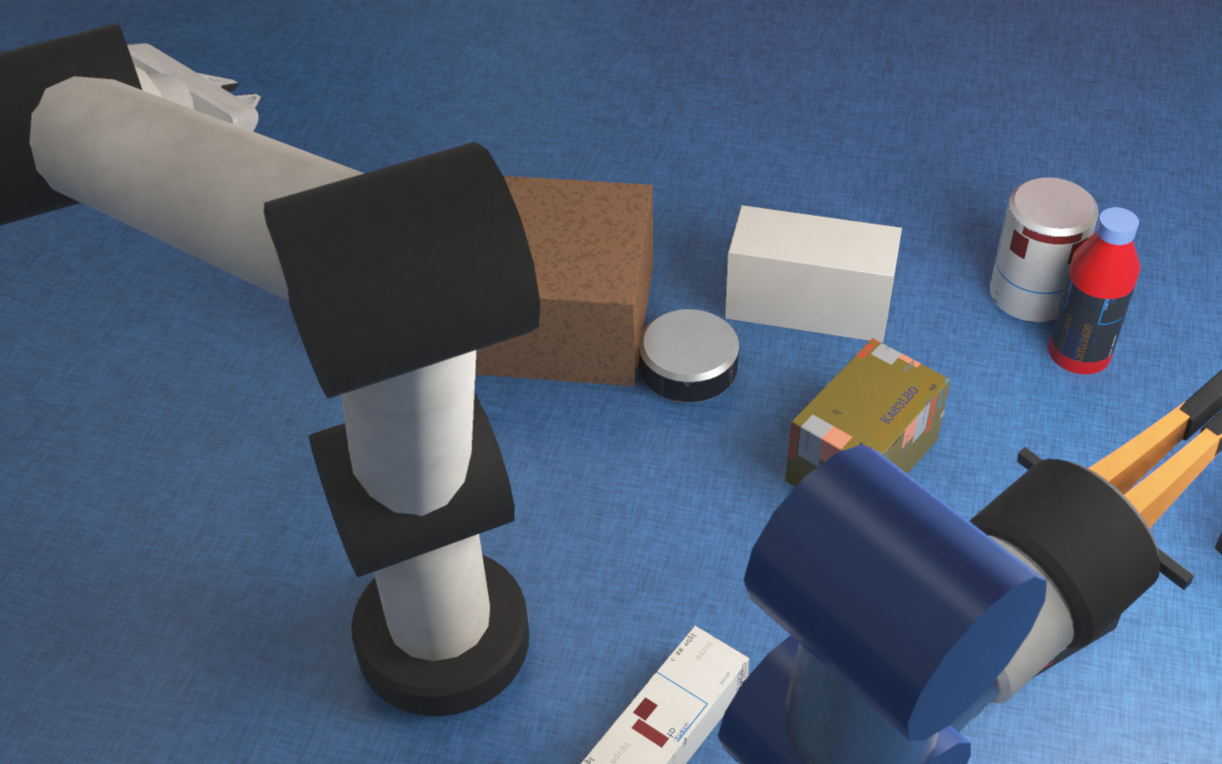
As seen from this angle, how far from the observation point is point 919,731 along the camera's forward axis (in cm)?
55.1

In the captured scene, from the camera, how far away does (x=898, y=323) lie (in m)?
1.329

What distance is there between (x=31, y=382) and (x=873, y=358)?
0.723m

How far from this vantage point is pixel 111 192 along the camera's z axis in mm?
823

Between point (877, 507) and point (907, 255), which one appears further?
point (907, 255)

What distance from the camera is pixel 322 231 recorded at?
2.218ft

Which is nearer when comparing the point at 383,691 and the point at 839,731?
the point at 839,731

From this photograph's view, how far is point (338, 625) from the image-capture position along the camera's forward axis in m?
1.131

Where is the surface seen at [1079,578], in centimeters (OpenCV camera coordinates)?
(21.2, 8.9, 68.0)

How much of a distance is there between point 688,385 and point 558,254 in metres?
0.154

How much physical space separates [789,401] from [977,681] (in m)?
0.711

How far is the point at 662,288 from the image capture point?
1366 mm

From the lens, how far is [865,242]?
1.282 meters

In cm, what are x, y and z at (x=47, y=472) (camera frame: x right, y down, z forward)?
(-46.6, 7.5, 123.9)

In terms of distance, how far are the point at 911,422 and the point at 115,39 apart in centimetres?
63.3

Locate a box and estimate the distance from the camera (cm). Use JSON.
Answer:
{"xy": [811, 273], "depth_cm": 127.3}

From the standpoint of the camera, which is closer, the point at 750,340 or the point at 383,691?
the point at 383,691

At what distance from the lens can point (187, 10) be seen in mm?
1686
